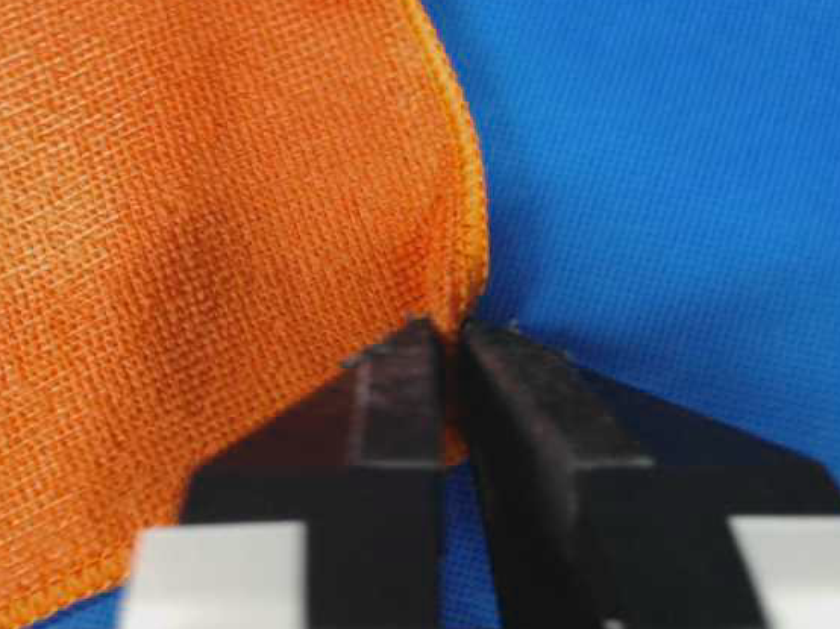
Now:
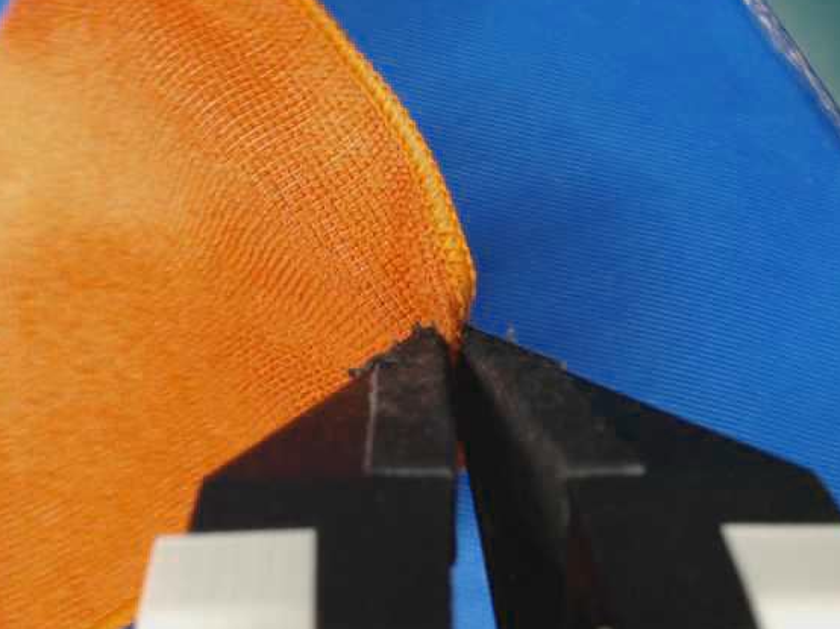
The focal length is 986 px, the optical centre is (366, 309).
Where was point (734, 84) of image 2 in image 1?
out of view
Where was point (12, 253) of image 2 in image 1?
out of view
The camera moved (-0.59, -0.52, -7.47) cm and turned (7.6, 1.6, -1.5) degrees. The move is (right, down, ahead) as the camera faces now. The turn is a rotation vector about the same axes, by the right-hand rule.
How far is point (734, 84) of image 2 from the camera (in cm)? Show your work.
Same point in image 1: out of view, so can't triangulate
Estimated depth: about 26.7 cm
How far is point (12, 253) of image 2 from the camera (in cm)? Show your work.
Same point in image 1: out of view, so can't triangulate
Estimated depth: about 23.3 cm
